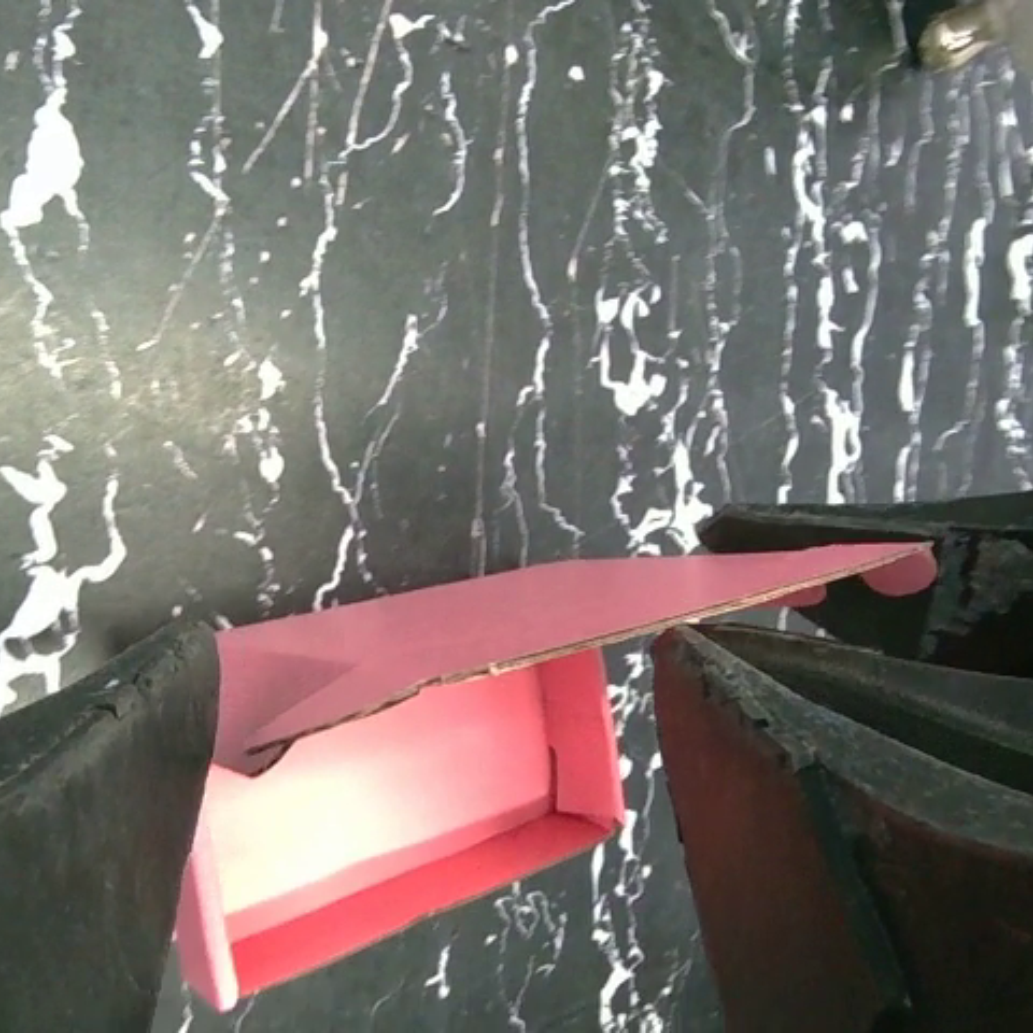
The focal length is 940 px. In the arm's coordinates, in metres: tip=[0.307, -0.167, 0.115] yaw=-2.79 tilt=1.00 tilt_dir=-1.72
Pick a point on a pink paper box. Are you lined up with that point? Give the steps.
Pink paper box: pixel (416, 780)
Where the gripper would land if lowered vertically: (197, 581)
Error right in the picture ≈ 0.063 m
Error up in the picture ≈ -0.061 m
Picture right, in the arm's axes = (cos(yaw), sin(yaw)) = (cos(-2.79), sin(-2.79)) = (-0.939, -0.344)
Picture up, in the arm's axes = (-sin(yaw), cos(yaw)) = (0.344, -0.939)
Move = error right · picture right + error up · picture up = 0.063 · (-0.939, -0.344) + (-0.061) · (0.344, -0.939) = (-0.080, 0.036) m
Target = tip + move = (0.307, -0.167) + (-0.080, 0.036) = (0.227, -0.131) m
Length of the move = √((-0.080)² + 0.036²) = 0.088 m
Lined up (within 0.02 m)? 0.088 ≥ 0.02, so no
